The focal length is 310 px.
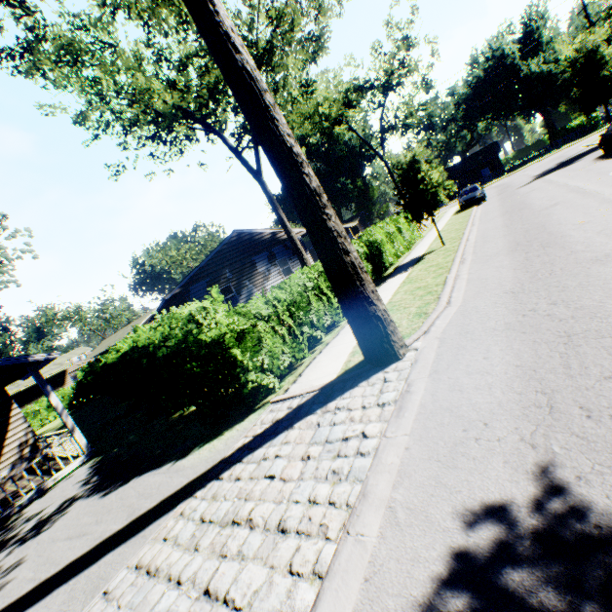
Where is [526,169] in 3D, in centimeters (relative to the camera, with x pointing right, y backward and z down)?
(2628, -3703, -1631)

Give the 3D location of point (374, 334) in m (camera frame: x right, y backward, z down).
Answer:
(1.32, -6.00, 0.55)

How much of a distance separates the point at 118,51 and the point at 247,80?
1727cm

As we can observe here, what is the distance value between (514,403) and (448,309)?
4030 millimetres

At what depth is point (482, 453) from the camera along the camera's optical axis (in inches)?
124

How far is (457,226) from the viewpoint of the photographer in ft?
62.4

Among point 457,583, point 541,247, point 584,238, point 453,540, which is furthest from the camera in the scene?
point 541,247

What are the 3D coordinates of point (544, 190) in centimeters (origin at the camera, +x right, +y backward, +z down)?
(1266, -1652, -614)

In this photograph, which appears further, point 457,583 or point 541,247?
point 541,247

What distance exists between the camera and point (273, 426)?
6029 mm

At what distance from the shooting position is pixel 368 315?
5.97 metres

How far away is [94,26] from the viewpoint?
10108mm

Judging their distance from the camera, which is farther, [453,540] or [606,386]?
[606,386]

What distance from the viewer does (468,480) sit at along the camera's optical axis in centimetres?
295

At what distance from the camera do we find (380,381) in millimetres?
5579

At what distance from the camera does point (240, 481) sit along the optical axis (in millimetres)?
4777

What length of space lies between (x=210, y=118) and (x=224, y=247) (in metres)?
9.58

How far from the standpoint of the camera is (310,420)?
5.46 metres

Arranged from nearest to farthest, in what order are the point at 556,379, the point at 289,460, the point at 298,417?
the point at 556,379
the point at 289,460
the point at 298,417

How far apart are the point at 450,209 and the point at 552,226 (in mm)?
28315

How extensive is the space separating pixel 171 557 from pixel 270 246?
21399 mm

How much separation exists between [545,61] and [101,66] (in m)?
62.9

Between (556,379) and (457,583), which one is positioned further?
(556,379)
